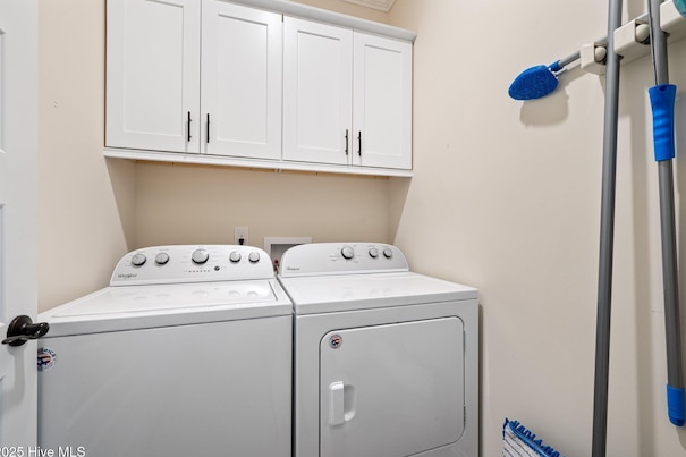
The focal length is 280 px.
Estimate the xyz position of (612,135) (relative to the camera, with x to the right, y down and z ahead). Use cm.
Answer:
(67, -23, 70)

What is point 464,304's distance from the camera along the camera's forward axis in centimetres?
114

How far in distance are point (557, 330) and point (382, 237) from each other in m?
1.25

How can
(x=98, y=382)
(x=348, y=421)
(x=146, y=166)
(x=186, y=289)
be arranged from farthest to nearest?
(x=146, y=166)
(x=186, y=289)
(x=348, y=421)
(x=98, y=382)

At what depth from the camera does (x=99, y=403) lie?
2.53 ft

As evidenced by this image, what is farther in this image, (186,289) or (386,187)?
(386,187)

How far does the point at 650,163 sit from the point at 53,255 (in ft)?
5.57

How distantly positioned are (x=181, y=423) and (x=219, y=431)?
110 millimetres

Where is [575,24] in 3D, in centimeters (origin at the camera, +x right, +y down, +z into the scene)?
(70, -62, 86)

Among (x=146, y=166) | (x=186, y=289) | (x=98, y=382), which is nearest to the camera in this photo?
(x=98, y=382)

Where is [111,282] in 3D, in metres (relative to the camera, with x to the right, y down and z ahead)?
(-0.99, 0.23, 1.22)

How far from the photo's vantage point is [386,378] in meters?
1.01

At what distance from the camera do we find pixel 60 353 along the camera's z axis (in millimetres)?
750

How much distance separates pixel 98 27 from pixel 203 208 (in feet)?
2.89

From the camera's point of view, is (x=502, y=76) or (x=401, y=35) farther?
(x=401, y=35)

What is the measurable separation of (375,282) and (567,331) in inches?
28.4

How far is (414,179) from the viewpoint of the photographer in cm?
172

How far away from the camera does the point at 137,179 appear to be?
157 centimetres

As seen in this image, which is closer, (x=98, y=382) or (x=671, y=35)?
(x=671, y=35)

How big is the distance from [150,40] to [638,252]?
6.41ft

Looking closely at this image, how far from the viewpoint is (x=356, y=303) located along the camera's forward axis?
0.98 metres

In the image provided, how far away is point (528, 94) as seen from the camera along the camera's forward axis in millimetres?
972

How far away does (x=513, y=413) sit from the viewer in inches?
40.9
